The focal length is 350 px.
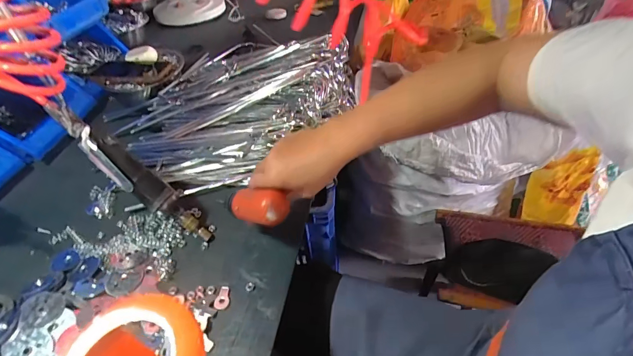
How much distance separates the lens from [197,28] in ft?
3.559

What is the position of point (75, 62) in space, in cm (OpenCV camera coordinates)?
(-56.1, -27.0, 81.2)

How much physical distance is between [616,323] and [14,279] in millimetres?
673

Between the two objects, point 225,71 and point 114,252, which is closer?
point 114,252

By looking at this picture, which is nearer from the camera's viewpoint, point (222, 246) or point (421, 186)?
point (222, 246)

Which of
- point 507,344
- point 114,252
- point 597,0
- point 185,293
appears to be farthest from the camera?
point 597,0

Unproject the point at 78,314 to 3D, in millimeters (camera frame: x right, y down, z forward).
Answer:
(-284, 162, 416)

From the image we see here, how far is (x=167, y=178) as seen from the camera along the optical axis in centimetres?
61.3

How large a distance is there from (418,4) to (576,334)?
73.1 cm

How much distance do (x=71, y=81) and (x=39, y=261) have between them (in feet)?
1.501

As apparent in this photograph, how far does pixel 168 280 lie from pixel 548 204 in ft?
2.757

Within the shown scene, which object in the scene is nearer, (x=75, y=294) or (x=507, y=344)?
(x=507, y=344)

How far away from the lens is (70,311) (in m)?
0.418

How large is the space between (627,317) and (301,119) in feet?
1.551

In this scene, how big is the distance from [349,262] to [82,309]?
2.503 feet

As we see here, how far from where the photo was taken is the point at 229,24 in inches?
41.68

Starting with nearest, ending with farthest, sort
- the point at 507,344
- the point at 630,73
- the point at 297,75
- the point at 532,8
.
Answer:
the point at 630,73
the point at 507,344
the point at 297,75
the point at 532,8

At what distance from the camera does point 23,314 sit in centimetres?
41.1

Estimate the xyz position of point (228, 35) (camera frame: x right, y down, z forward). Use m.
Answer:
(-0.273, -0.439, 1.074)

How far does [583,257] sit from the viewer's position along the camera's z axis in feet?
0.748

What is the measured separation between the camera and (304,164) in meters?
0.399

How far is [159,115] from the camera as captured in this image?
698mm

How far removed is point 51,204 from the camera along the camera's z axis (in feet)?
1.921
